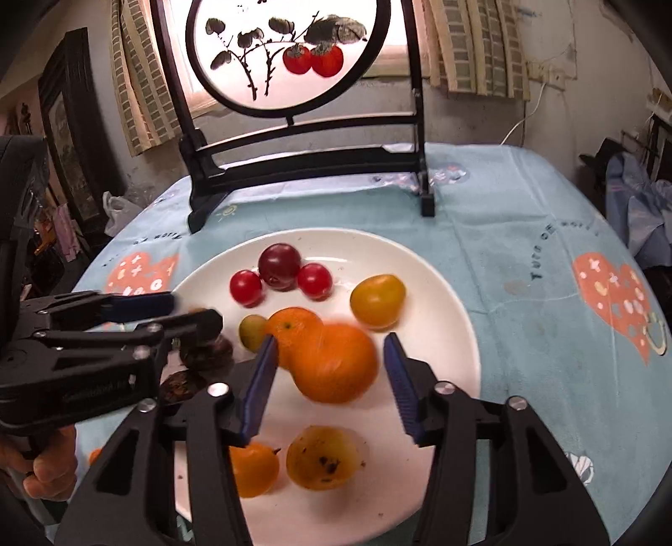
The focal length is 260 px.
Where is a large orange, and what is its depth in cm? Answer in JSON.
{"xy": [336, 362], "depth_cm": 9.6}
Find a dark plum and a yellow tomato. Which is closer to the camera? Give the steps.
Dark plum: pixel (280, 266), depth: about 21.1 cm
Yellow tomato: pixel (376, 300), depth: about 17.1 cm
Comparison: 17.1 < 21.1
Answer: yellow tomato
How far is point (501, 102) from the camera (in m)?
0.62
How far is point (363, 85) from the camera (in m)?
0.72
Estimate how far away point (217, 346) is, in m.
0.17
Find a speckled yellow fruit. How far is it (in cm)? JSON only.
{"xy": [323, 457], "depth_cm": 10.0}
